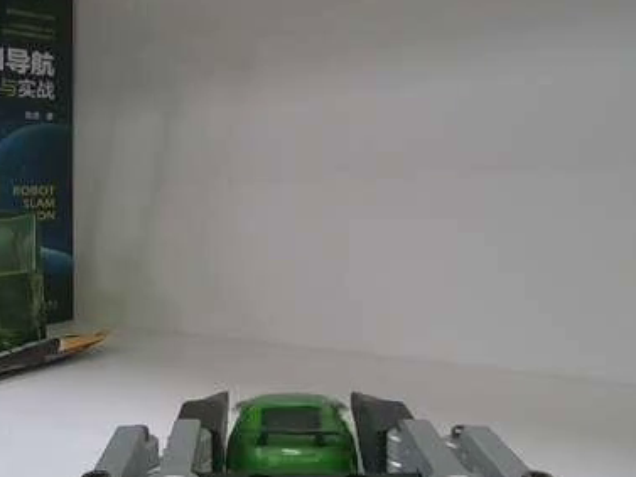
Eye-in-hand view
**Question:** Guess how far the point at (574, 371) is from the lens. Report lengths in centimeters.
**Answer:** Close to 32.0 centimeters.

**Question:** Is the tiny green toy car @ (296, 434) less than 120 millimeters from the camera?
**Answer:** No.

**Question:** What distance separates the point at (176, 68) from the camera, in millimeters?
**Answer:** Around 429 millimeters.

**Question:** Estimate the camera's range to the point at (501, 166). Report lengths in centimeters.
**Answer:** About 32.9 centimeters from the camera.

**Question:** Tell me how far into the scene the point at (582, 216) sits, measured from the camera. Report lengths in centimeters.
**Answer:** I'd say 31.3 centimeters.

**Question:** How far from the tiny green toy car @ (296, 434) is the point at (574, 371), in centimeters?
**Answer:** Close to 17.7 centimeters.

